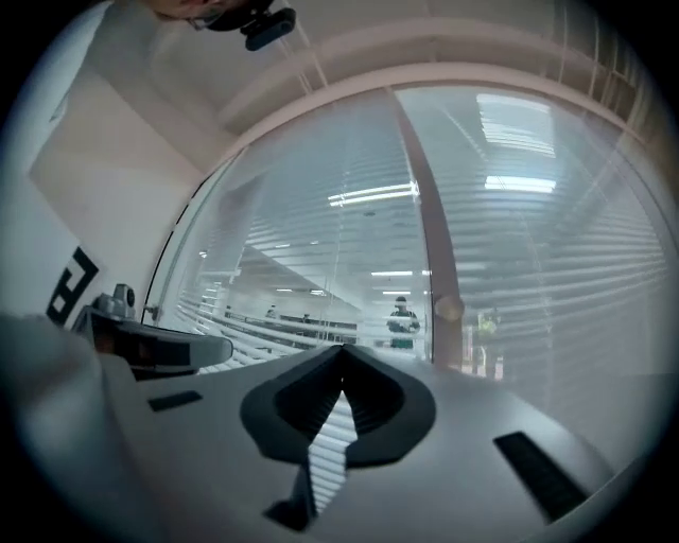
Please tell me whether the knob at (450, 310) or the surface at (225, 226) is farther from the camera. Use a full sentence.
Between the knob at (450, 310) and the surface at (225, 226), the more distant from the lens is the surface at (225, 226).
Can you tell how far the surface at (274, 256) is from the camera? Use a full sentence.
Judging by eye, the surface at (274, 256) is 14.0 inches from the camera.
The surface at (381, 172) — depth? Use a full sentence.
The distance between the lens and the surface at (381, 172) is 13.1 inches.
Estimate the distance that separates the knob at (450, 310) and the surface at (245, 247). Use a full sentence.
As the crow flies, the knob at (450, 310) to the surface at (245, 247) is 19.2 inches.
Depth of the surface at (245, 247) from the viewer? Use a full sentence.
From the viewpoint of this photo, the surface at (245, 247) is 16.5 inches away.
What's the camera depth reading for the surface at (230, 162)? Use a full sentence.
The distance from the camera to the surface at (230, 162) comes out to 40.8 inches.
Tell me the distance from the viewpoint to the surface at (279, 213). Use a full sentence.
The surface at (279, 213) lies at roughly 16.3 inches from the camera.
